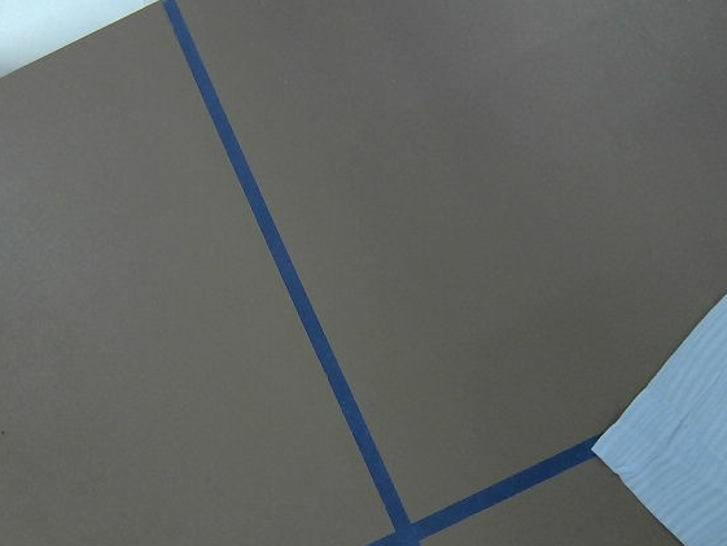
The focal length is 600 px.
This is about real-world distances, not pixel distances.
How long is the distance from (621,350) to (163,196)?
1.003 feet

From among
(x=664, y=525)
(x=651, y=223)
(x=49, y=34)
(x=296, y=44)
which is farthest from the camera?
(x=49, y=34)

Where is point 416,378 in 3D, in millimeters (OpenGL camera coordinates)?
(32, -64, -366)

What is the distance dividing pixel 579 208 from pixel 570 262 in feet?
0.116

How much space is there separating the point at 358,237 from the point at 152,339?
0.484 feet

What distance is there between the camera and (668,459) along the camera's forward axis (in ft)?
1.128

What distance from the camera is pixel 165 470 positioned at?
36.7 centimetres

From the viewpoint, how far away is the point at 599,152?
1.262ft

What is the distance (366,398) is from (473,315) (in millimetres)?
83

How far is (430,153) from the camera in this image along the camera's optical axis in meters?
0.394

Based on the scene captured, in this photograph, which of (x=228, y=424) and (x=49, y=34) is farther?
(x=49, y=34)

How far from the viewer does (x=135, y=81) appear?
42.2 cm

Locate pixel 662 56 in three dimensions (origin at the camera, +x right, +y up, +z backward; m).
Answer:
(0.193, 0.140, -0.394)

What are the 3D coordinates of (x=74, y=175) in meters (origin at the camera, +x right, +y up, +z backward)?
(-0.200, 0.067, -0.411)

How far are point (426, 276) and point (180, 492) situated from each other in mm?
200

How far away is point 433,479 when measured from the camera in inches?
13.94

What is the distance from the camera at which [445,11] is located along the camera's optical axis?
1.354ft

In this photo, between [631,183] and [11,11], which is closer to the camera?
[631,183]

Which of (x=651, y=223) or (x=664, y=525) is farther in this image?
(x=651, y=223)

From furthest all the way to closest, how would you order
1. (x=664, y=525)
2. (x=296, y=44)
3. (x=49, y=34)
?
1. (x=49, y=34)
2. (x=296, y=44)
3. (x=664, y=525)

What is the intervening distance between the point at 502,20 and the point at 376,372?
250 mm

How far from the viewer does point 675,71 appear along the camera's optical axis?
39.1 cm

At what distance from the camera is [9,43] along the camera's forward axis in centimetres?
55.2
